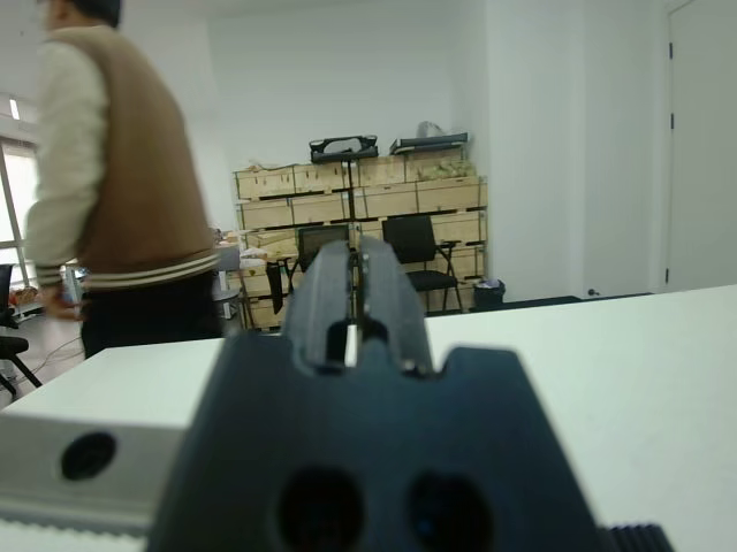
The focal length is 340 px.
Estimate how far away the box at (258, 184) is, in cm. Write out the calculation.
Physical size ~ 46.0 cm
Opposite edges: (238, 186), (294, 181)
Size in pixels = sqrt((294 - 238)**2 + (186 - 181)**2) = 56 px
Depth = focal length * physical size / size in pixels = 340 * 46.0 / 56 = 279.3 cm
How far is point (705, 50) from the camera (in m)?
1.802
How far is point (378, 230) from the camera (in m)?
2.720
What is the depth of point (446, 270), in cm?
268.2
